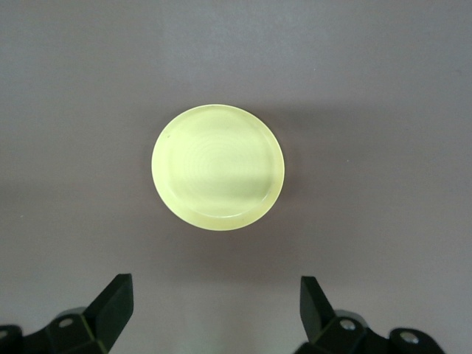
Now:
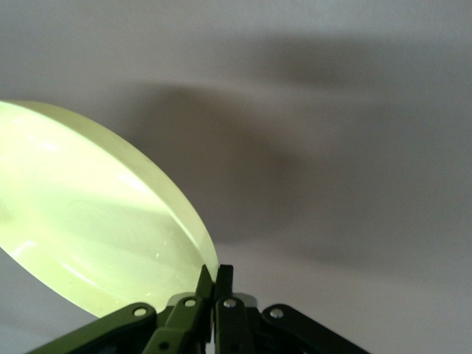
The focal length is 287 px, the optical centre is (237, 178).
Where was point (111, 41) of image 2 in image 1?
[47, 28]
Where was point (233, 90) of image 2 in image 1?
[142, 55]
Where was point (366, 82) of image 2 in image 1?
[229, 37]
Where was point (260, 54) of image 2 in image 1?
[156, 26]
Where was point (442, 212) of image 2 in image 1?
[305, 127]
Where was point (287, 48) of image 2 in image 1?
[173, 20]
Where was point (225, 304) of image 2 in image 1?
on the gripper
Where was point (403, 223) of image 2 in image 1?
[282, 141]
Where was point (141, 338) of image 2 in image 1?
on the gripper
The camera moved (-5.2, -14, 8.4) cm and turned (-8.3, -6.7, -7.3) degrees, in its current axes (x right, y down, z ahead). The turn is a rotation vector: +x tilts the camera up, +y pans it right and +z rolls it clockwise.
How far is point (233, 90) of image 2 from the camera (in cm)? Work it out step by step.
Same point in image 1: (142, 55)
Lens distortion: small
Corrected for the turn = (142, 55) rotated by (8.3, 6.7, 7.3) degrees = (192, -3)
Shift in y = -3 − 90 = -93 px
Pixels from centre = -3 − 178 = -181 px
Depth = (focal length × move down − pixels from centre × move ahead) / shift = (287 × (-14) − (-181) × 8.4) / (-93) = (-4018 − (-1520.4)) / (-93) = -2497.6 / (-93) = 26.9 cm
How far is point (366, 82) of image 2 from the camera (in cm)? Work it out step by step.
Same point in image 1: (229, 37)
Lens distortion: small
Corrected for the turn = (229, 37) rotated by (8.3, 6.7, 7.3) degrees = (286, -18)
Shift in y = -18 − 82 = -100 px
Pixels from centre = -18 − 178 = -196 px
Depth = (focal length × move down − pixels from centre × move ahead) / shift = (287 × (-14) − (-196) × 8.4) / (-100) = (-4018 − (-1646.4)) / (-100) = -2371.6 / (-100) = 23.7 cm
